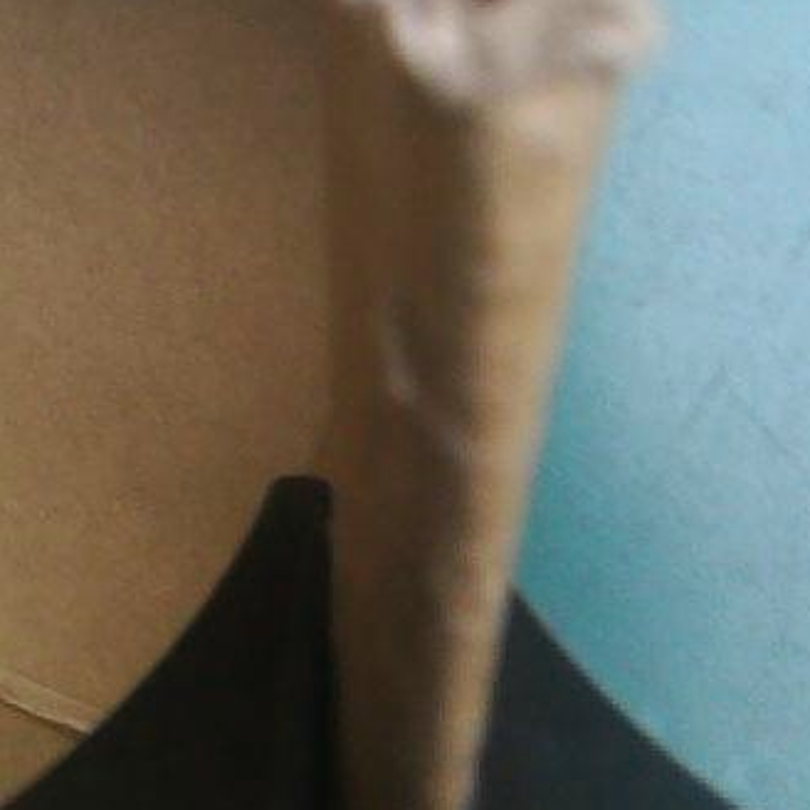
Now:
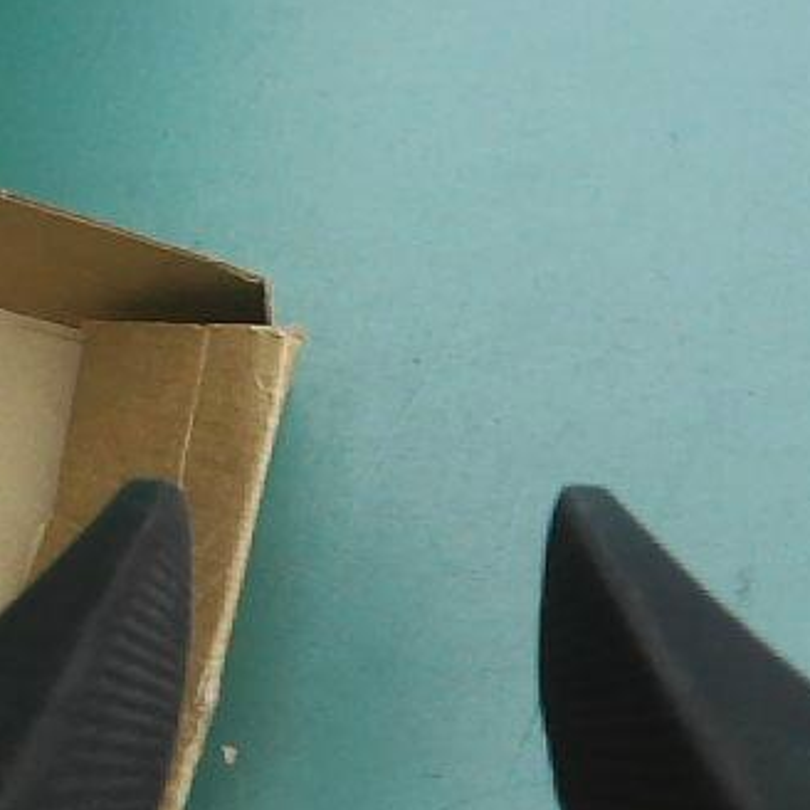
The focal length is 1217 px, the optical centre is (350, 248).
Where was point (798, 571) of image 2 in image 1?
out of view
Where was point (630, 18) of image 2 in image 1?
out of view
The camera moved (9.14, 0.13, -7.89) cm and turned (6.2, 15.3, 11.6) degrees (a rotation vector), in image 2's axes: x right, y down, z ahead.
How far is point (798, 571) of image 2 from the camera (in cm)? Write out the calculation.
In image 1: out of view, so can't triangulate
Depth by eye ≈ 37.2 cm
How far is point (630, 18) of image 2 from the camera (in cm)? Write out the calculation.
In image 1: out of view, so can't triangulate
Depth by eye ≈ 41.1 cm
